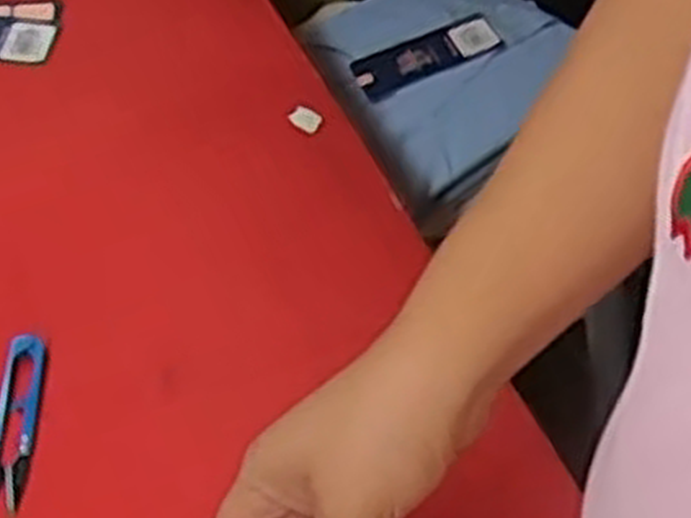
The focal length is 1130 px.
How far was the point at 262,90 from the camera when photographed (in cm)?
71.6

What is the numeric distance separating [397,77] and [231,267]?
33.9cm

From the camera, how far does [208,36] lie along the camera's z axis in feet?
2.429

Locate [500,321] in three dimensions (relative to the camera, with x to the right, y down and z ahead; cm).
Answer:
(5.9, 2.4, 44.0)

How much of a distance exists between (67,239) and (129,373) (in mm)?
98

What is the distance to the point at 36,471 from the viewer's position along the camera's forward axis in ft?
1.860

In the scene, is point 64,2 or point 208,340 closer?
point 208,340

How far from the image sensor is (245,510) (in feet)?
1.541

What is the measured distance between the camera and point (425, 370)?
1.442ft

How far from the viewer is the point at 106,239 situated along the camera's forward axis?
65.4cm

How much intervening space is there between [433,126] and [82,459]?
0.443 metres

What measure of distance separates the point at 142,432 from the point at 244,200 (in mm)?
165

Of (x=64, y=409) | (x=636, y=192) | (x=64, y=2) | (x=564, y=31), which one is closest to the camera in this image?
(x=636, y=192)

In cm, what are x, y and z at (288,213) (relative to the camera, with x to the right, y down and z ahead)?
(-3.4, -2.7, 67.6)

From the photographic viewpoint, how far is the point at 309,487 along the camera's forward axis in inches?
17.45

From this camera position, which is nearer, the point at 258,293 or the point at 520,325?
the point at 520,325

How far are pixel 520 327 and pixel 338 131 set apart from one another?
29.1 cm

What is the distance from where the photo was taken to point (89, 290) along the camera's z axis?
24.83 inches

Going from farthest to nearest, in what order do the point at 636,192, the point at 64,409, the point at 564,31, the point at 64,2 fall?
the point at 564,31
the point at 64,2
the point at 64,409
the point at 636,192

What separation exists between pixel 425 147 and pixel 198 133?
0.248 m

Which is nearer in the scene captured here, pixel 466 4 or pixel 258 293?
pixel 258 293

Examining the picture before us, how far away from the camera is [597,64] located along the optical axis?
17.29 inches

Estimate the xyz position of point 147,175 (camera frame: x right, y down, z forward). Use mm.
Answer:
(-121, -51, 683)
